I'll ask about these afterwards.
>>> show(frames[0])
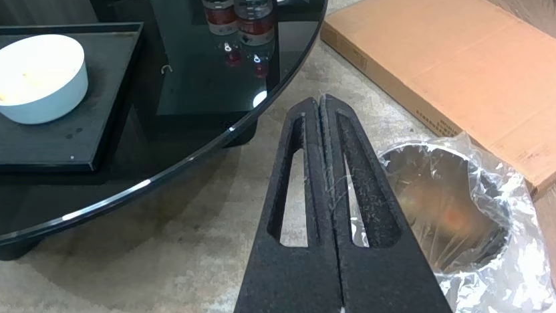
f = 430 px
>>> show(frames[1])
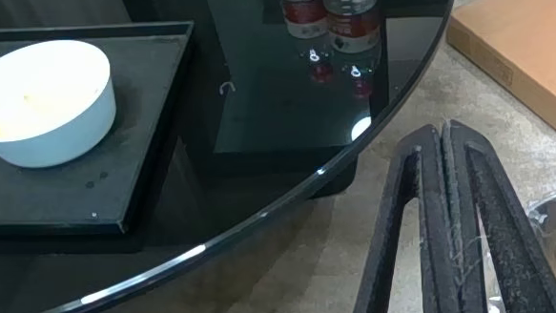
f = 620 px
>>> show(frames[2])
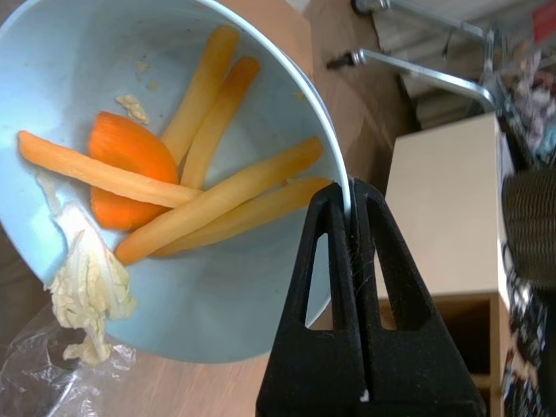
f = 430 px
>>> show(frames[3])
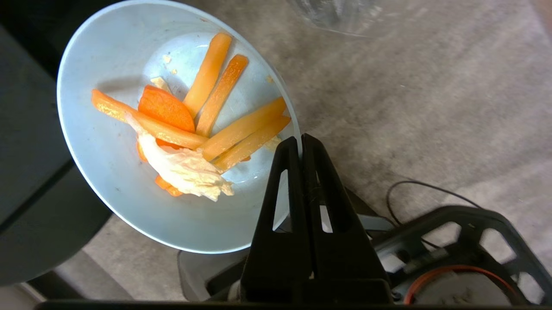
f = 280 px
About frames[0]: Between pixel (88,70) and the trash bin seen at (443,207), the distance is 54.1 centimetres.
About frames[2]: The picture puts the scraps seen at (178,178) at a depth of 17.0 centimetres.
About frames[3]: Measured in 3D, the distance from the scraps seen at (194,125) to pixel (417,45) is 67.2 centimetres.
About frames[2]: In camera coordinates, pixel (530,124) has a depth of 106.8 centimetres.
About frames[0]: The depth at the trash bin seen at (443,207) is 65.8 centimetres.
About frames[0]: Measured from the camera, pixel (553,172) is 92.3 centimetres away.
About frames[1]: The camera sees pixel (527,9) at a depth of 122.8 centimetres.
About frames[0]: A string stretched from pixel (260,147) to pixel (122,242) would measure 36.3 centimetres.
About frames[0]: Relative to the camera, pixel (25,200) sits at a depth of 43.4 centimetres.
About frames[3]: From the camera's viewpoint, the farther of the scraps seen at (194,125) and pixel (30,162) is pixel (30,162).
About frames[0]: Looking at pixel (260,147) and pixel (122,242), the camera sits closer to pixel (122,242).
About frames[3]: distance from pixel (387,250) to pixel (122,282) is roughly 108.9 centimetres
